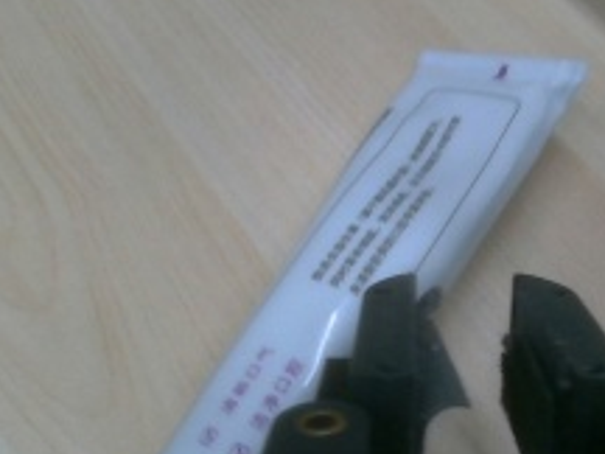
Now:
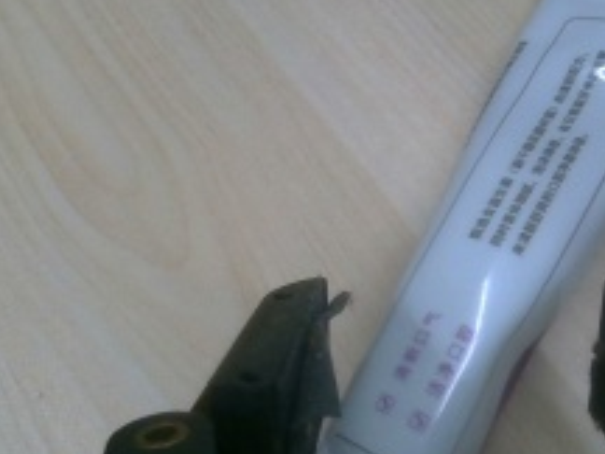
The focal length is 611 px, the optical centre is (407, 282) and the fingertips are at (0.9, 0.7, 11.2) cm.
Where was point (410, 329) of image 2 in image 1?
[244, 364]
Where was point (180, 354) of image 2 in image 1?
[31, 399]
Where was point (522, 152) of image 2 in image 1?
[372, 203]
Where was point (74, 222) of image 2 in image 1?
out of view
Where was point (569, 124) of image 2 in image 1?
[419, 179]
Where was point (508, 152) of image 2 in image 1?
[359, 203]
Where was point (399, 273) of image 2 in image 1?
[248, 314]
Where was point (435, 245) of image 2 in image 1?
[280, 286]
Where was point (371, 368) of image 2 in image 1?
[202, 403]
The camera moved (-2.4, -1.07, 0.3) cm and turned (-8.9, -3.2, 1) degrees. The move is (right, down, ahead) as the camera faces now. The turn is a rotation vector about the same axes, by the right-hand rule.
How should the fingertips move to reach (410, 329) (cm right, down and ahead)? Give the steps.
Match in image 1: (244, 364)
Lens distortion: small
With the camera's turn undone = (244, 364) rotated by (8.9, 3.2, -1) degrees = (282, 271)
Parallax in x = 282 - 410 = -128 px
Pixels from centre = 282 - 407 = -125 px
Depth = (focal length × move right - pixels from centre × move ahead) / parallax = (611 × (-2.4) - (-125) × 0.3) / (-128) = (-1466.4 - (-37.5)) / (-128) = -1428.9 / (-128) = 11.2 cm
Right of the camera = (x - centre x) × depth / focal length = (410 - 407) × 11.2 / 611 = 0.1 cm
Down from the camera = (y - centre y) × depth / focal length = (329 - 282) × 11.2 / 611 = 0.9 cm
From the fingertips = (right, down, depth) - fingertips = (0.1, 0.9, 11.2) - (0.9, 0.7, 11.2) = (-0.8, 0.2, 0.0) cm
Would the fingertips close on that exact spot? yes
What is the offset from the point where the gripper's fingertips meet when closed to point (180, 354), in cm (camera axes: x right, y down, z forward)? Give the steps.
Match in image 1: (31, 399)
Lens distortion: small
With the camera's turn undone = (31, 399) rotated by (8.9, 3.2, -1) degrees = (84, 306)
Parallax in x = 84 - 180 = -96 px
Pixels from centre = 84 - 407 = -323 px
Depth = (focal length × move right - pixels from centre × move ahead) / parallax = (611 × (-2.4) - (-323) × 0.3) / (-96) = (-1466.4 - (-96.9)) / (-96) = -1369.5 / (-96) = 14.3 cm
Right of the camera = (x - centre x) × depth / focal length = (180 - 407) × 14.3 / 611 = -5.3 cm
Down from the camera = (y - centre y) × depth / focal length = (354 - 282) × 14.3 / 611 = 1.7 cm
From the fingertips = (right, down, depth) - fingertips = (-5.3, 1.7, 14.3) - (0.9, 0.7, 11.2) = (-6.2, 1.0, 3.1) cm
Would the fingertips close on that exact spot? no
